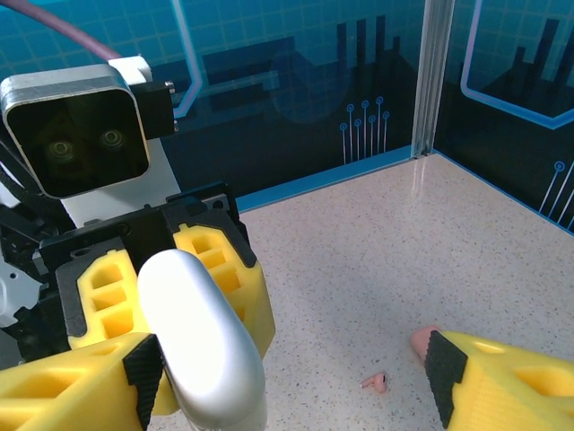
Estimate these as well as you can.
| estimated depth of the point at <138, 406> | 8.1 centimetres |
| estimated depth of the point at <296, 45> | 66.3 centimetres |
| the point at <290, 347> distance from viewpoint | 47.5 centimetres |
